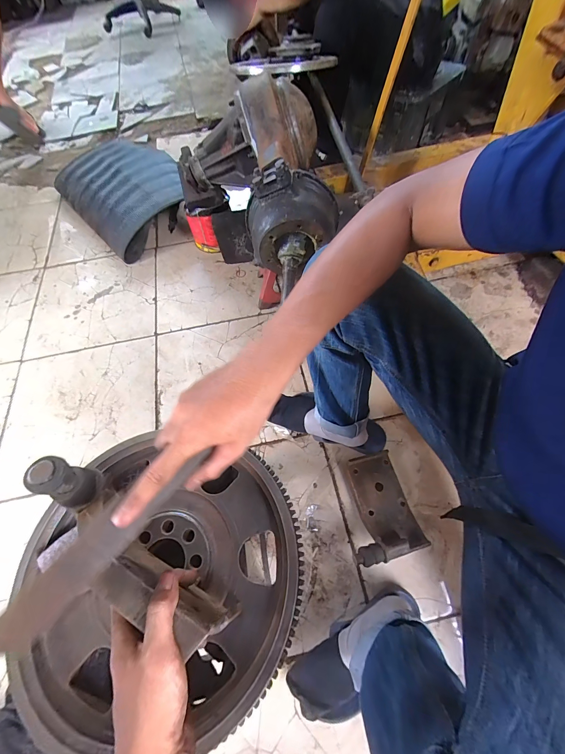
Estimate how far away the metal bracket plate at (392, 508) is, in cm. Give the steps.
Endpoints: (358, 457), (397, 558)
True size ≈ 23.6 cm
Apparent size = √((397 - 358)² + (558 - 457)²) = 108 px
Focal length ≈ 300 px
Depth = focal length × true size / apparent size = 300 × 23.6 / 108 = 65.6 cm
